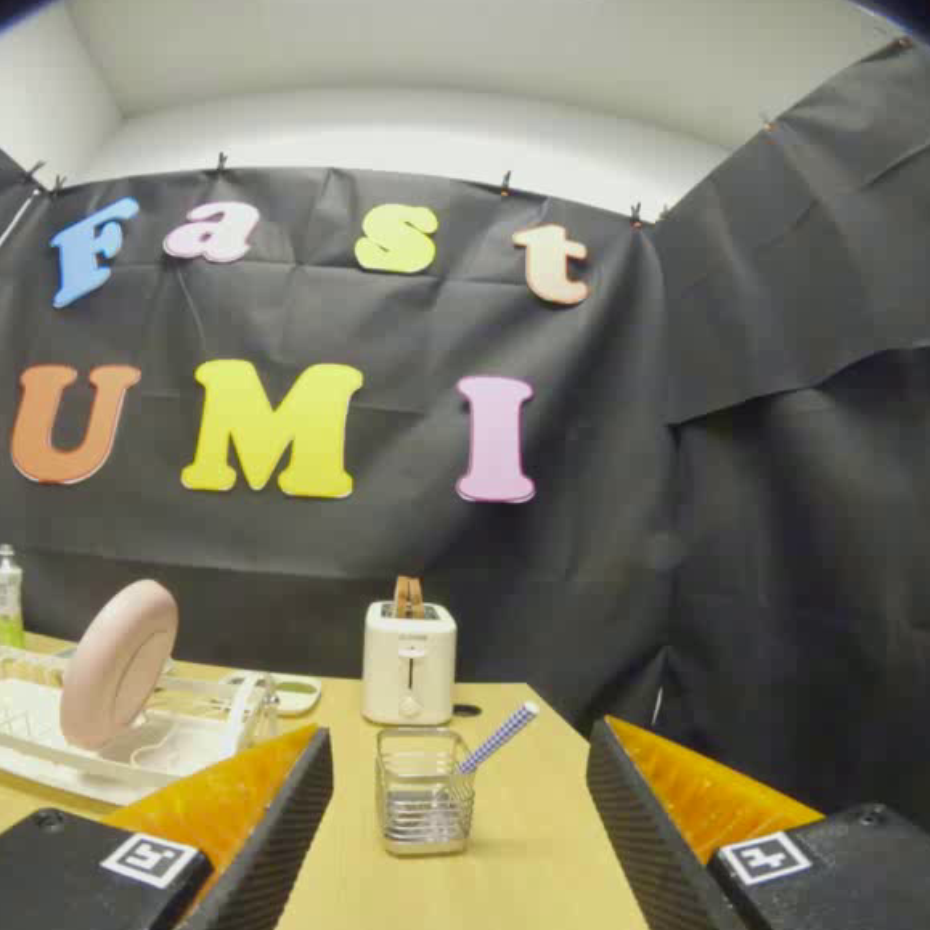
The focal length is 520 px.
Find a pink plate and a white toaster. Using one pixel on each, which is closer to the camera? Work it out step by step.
Pink plate: pixel (124, 648), depth ≈ 35.6 cm
White toaster: pixel (410, 643), depth ≈ 64.4 cm
Comparison: 35.6 < 64.4
Answer: pink plate
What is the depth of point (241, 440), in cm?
97.2
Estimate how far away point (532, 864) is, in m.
0.315
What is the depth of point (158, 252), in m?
0.903
